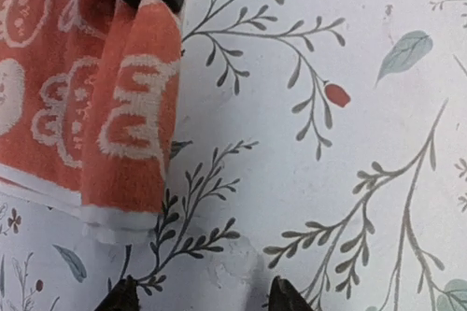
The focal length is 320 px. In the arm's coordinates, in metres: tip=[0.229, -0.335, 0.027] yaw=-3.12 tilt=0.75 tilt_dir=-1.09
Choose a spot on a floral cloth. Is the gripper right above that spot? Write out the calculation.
Floral cloth: pixel (337, 162)
Spot straight below the gripper: (226, 279)
Error right in the image ~ 0.042 m
Error up in the image ~ 0.043 m
Image right, in the arm's axes = (cos(yaw), sin(yaw)) = (cos(-3.12), sin(-3.12)) = (-1.000, -0.022)
Image up, in the arm's axes = (-sin(yaw), cos(yaw)) = (0.022, -1.000)
Move = error right * image right + error up * image up = 0.042 * (-1.000, -0.022) + 0.043 * (0.022, -1.000) = (-0.041, -0.044) m
Goal = tip + move = (0.229, -0.335) + (-0.041, -0.044) = (0.188, -0.379) m
Length of the move = sqrt((-0.041)**2 + (-0.044)**2) = 0.060 m
Lined up (within 0.02 m)? 0.060 >= 0.02, so no
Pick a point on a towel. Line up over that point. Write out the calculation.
Towel: pixel (61, 105)
Spot straight below the gripper: (226, 279)
Error right in the image ~ -0.082 m
Error up in the image ~ 0.077 m
Image right, in the arm's axes = (cos(yaw), sin(yaw)) = (cos(-3.12), sin(-3.12)) = (-1.000, -0.022)
Image up, in the arm's axes = (-sin(yaw), cos(yaw)) = (0.022, -1.000)
Move = error right * image right + error up * image up = -0.082 * (-1.000, -0.022) + 0.077 * (0.022, -1.000) = (0.084, -0.075) m
Goal = tip + move = (0.229, -0.335) + (0.084, -0.075) = (0.313, -0.410) m
Length of the move = sqrt(0.084**2 + (-0.075)**2) = 0.113 m
Lined up already (within 0.02 m)? 0.113 >= 0.02, so no
